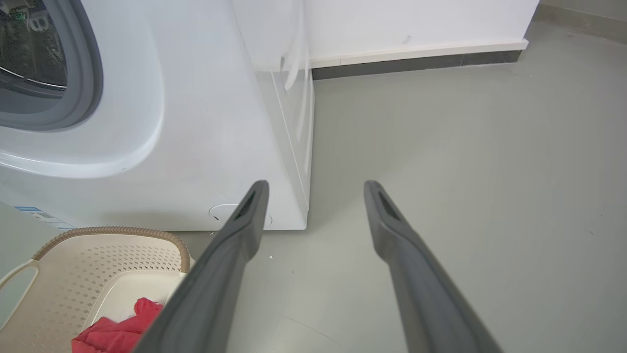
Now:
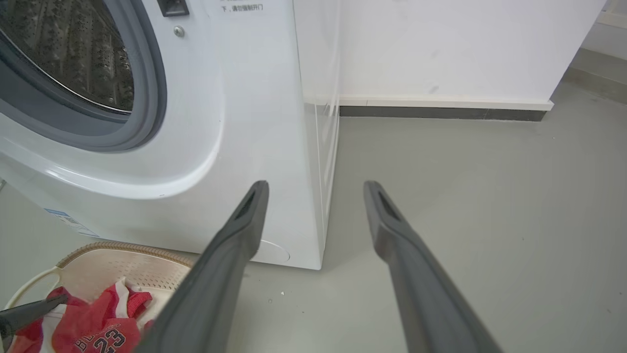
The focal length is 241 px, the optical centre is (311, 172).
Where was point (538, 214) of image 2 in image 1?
[517, 152]
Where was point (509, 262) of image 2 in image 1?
[491, 199]
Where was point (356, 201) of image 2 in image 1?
[337, 161]
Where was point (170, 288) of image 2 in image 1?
[157, 268]
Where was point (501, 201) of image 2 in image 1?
[481, 143]
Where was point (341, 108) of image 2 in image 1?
[313, 71]
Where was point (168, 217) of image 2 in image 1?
[138, 194]
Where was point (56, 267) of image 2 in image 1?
[32, 260]
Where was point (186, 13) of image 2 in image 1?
out of view
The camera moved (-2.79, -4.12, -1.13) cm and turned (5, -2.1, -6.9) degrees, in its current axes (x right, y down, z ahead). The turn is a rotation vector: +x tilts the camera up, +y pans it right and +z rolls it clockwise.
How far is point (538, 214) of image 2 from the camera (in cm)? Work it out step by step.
Match in image 1: (517, 152)
Lens distortion: too large to triangulate
Estimated depth ≈ 55.2 cm
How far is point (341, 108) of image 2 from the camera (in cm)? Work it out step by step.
Match in image 1: (313, 71)
Lens distortion: small
Without the rotation = (313, 71) rotated by (-5, 2.1, 6.9) degrees = (332, 96)
Parallax in y = 96 − 108 = -12 px
Pixels from centre = 96 − 172 = -76 px
Depth = (focal length × move down − pixels from centre × move ahead) / parallax = (241 × (-4.12) − (-76) × (-1.13)) / (-12) = (-992.92 − 85.88) / (-12) = -1078.8 / (-12) = 89.9 cm
